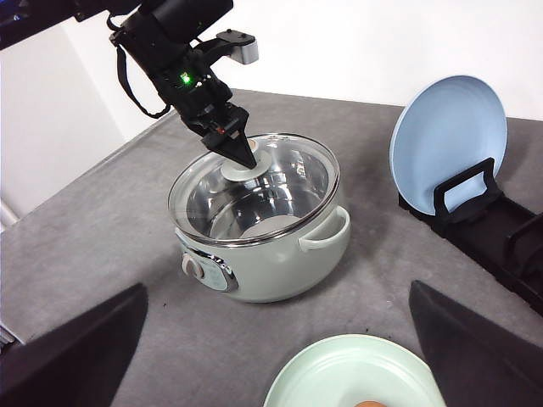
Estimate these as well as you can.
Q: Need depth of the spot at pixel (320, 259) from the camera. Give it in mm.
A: 489 millimeters
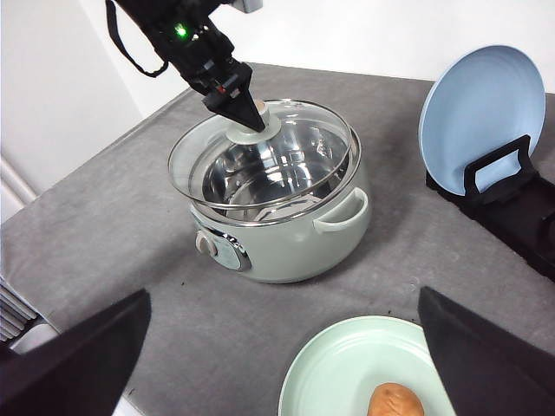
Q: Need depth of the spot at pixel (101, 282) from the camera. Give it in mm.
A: 623 millimeters
